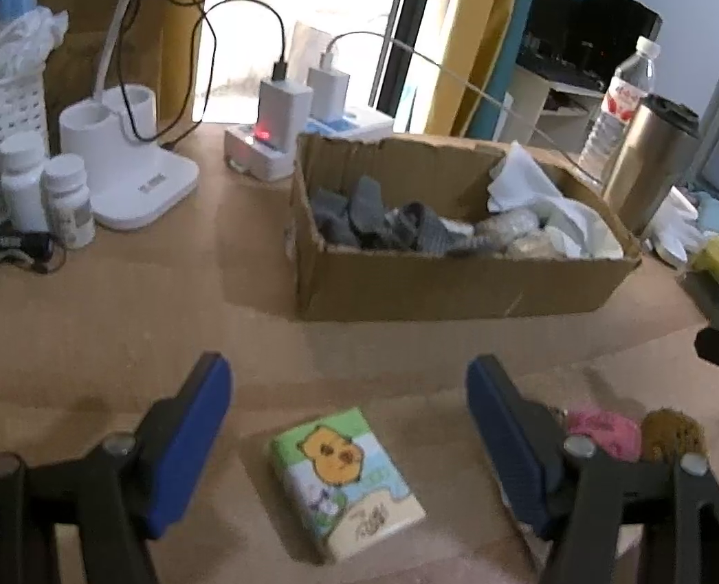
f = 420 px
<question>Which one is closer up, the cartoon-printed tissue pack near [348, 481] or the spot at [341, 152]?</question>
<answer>the cartoon-printed tissue pack near [348, 481]</answer>
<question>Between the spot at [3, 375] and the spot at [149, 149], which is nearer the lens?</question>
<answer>the spot at [3, 375]</answer>
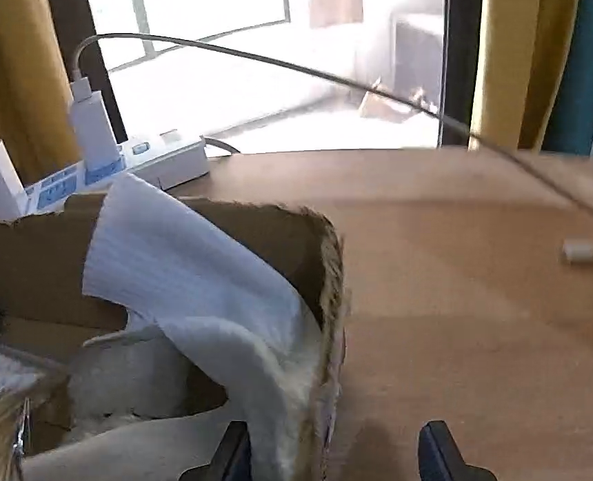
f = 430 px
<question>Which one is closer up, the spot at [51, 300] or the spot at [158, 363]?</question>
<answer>the spot at [158, 363]</answer>
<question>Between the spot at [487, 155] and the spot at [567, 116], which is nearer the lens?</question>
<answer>the spot at [487, 155]</answer>
